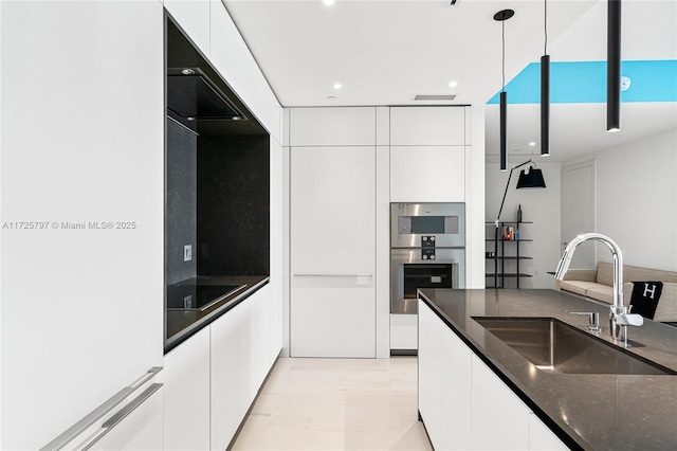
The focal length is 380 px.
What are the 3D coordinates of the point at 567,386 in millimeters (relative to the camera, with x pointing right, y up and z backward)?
(558, -393, -922)

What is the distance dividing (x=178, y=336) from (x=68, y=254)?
2.22 feet

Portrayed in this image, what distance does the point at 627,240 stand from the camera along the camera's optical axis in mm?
5578

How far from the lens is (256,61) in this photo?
2.74 meters

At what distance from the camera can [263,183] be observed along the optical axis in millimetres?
3104

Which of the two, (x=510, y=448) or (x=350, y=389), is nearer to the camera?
(x=510, y=448)

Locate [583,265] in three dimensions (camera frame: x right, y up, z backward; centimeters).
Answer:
(435, -71, -673)

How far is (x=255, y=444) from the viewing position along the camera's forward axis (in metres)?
2.28

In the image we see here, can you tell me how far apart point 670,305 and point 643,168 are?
2090 millimetres

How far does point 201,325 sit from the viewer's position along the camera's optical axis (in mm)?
1615

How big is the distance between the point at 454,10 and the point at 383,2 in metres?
0.40

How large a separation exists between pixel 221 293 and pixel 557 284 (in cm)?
574

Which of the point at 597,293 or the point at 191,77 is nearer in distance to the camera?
the point at 191,77

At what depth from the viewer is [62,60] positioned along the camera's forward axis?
81 centimetres

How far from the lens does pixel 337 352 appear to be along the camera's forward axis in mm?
3787

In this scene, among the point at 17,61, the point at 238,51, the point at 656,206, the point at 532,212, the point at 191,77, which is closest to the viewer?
the point at 17,61

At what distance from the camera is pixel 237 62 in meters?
2.21

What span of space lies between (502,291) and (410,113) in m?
2.04

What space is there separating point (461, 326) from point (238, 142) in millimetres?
2331

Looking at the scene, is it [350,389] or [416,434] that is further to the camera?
[350,389]

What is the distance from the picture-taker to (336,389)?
305 cm

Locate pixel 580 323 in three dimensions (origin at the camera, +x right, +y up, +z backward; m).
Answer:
(1.04, -0.42, -1.63)

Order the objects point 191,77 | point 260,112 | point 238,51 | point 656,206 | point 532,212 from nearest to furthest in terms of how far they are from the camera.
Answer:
point 191,77 → point 238,51 → point 260,112 → point 656,206 → point 532,212
